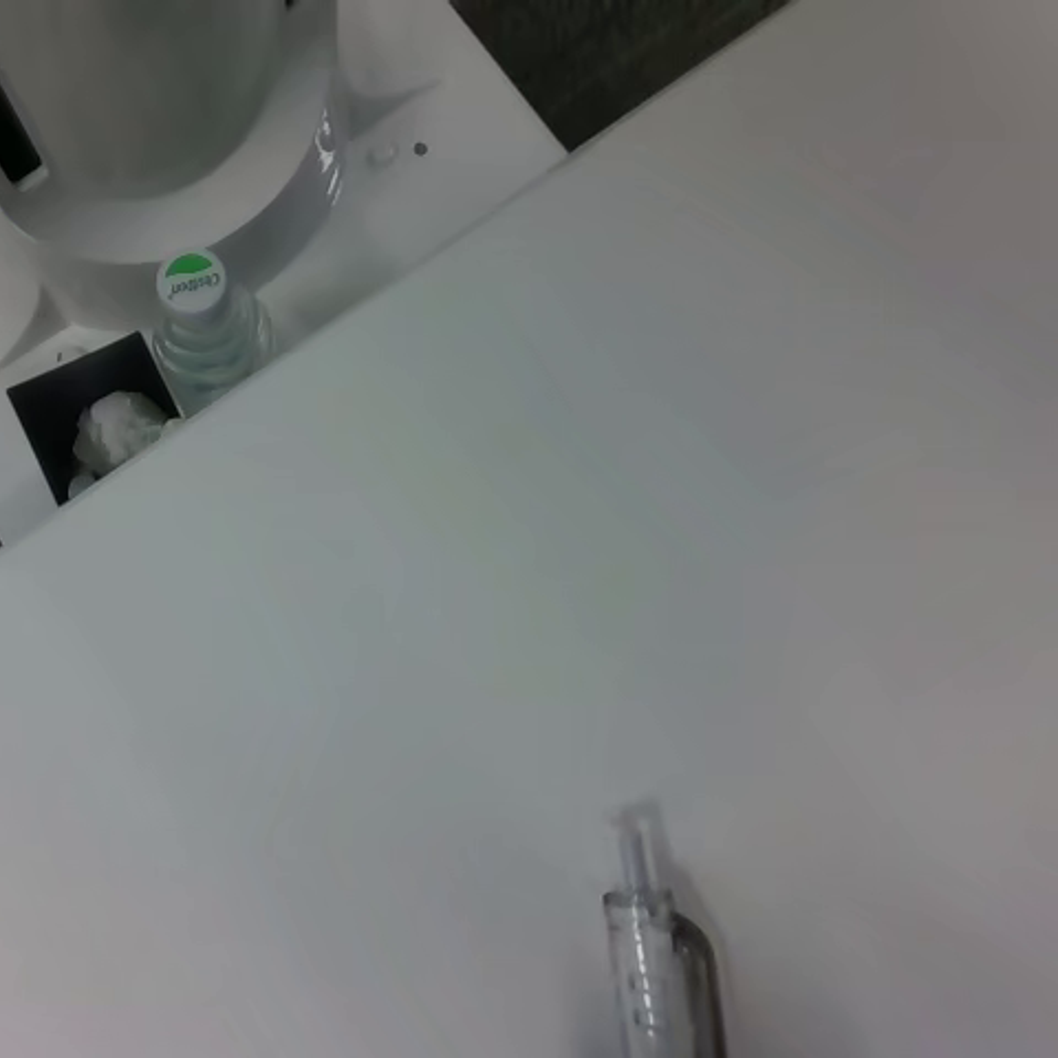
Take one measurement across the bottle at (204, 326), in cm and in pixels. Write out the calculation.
Physical size ≈ 5.2 cm
Endpoints: (155, 349), (259, 302)
Size in pixels = √((259 − 155)² + (349 − 302)²) = 114 px
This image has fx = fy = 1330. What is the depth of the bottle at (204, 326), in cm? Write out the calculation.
Depth = focal length × physical size ÷ size in pixels = 1330 × 5.2 ÷ 114 = 60.7 cm
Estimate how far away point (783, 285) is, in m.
0.233
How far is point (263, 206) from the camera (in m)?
0.663
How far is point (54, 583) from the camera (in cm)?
22.4
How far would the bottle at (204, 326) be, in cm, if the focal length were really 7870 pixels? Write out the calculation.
Depth = focal length × physical size ÷ size in pixels = 7870 × 5.2 ÷ 114 = 359.0 cm
